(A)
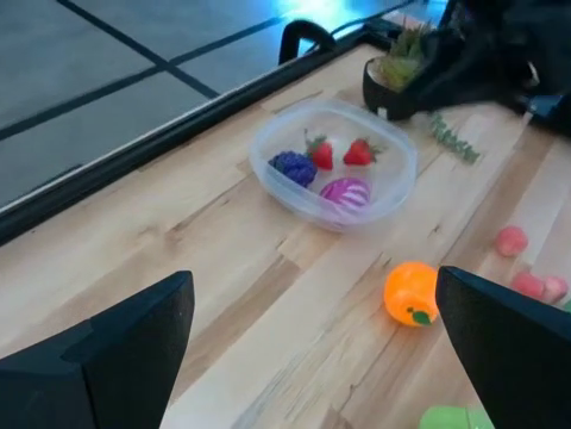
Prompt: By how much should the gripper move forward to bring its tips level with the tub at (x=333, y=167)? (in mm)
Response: 371

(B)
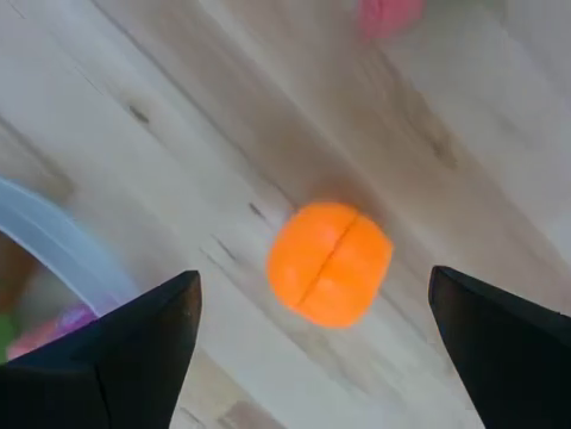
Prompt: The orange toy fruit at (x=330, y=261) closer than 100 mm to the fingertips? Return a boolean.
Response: True

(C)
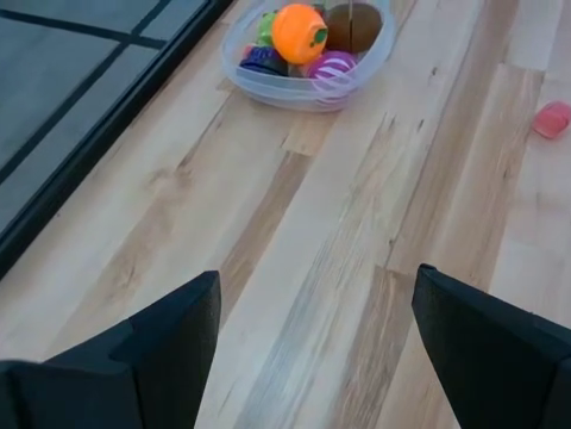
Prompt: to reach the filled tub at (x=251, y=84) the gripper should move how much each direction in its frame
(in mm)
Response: left 38, up 51, forward 314

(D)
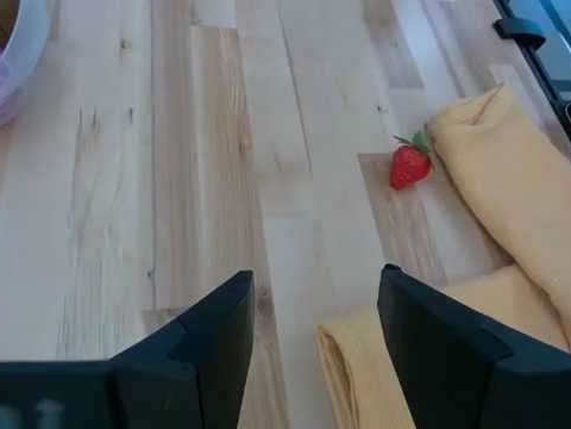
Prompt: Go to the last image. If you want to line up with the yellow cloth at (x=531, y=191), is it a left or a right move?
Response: right

